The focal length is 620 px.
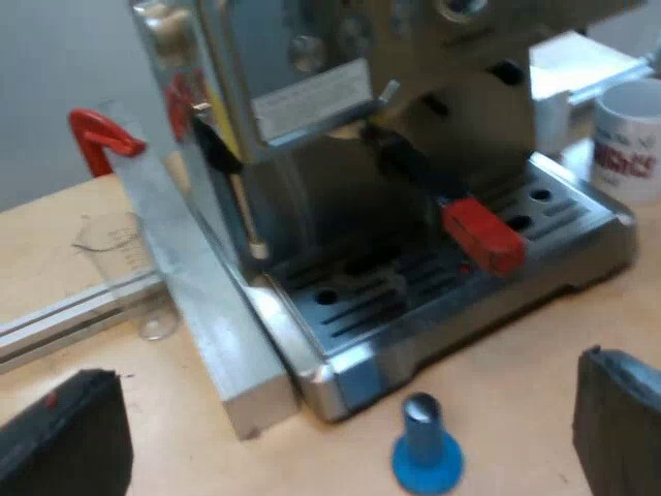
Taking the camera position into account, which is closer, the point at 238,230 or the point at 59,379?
the point at 238,230

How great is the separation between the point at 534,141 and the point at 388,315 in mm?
253

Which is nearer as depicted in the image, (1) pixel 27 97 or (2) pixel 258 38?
(2) pixel 258 38

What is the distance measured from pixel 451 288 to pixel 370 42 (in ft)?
0.716

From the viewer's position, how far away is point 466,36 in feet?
1.219

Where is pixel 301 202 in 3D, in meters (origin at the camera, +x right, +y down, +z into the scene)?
(-0.031, -0.051, 0.515)

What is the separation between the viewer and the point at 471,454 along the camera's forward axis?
0.449m

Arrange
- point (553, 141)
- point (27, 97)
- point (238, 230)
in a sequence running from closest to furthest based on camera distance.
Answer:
point (238, 230) → point (553, 141) → point (27, 97)

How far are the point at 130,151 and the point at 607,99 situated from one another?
514 millimetres

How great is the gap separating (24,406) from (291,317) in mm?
248

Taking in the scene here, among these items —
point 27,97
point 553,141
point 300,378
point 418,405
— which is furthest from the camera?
point 27,97

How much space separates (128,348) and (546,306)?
0.373 m

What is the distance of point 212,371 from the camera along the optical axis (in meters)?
0.471

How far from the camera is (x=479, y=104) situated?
55.0cm

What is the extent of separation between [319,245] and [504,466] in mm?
234

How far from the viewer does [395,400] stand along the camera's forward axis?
1.611 ft

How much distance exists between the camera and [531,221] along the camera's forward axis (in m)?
0.541

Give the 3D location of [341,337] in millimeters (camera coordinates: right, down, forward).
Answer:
(2, 55, 471)

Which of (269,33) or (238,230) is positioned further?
(238,230)

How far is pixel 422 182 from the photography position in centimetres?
36.4

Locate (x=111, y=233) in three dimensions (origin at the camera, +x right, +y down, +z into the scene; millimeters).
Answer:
(-195, -27, 538)

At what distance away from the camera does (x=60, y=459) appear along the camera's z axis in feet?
0.303

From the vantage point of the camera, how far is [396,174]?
0.391 m
